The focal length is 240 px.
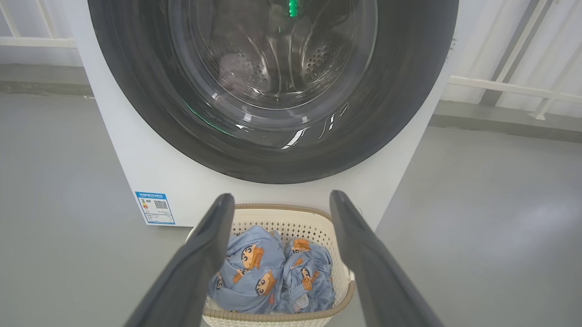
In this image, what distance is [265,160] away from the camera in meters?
0.434

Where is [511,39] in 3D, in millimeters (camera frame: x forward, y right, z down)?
(1133, 1066, -601)

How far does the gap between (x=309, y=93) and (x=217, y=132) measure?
0.571ft

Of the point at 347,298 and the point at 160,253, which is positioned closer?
the point at 347,298

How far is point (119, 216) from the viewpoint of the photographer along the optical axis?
2.025 feet

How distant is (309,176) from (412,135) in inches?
8.14

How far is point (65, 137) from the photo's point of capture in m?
0.851

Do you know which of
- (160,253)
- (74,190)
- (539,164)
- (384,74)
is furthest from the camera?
(539,164)

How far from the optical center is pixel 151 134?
43.5 centimetres

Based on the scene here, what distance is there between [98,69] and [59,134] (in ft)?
2.438

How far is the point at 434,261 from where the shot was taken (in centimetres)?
61.1

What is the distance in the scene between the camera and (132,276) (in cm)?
50.4

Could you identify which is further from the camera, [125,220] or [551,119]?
[551,119]

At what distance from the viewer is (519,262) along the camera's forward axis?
0.631 meters

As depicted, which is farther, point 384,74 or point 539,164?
point 539,164

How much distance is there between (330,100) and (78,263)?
0.619m

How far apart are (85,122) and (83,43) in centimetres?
79.8

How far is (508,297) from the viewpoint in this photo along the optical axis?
21.71 inches

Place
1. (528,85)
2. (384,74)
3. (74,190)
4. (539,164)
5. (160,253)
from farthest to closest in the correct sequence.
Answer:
1. (528,85)
2. (539,164)
3. (74,190)
4. (160,253)
5. (384,74)

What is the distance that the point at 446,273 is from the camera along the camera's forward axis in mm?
588

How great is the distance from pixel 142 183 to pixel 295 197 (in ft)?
1.058

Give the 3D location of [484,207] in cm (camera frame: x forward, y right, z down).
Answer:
(78.7, 62.1, 14.3)

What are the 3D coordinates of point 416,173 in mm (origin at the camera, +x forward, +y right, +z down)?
(903, 460, 37)
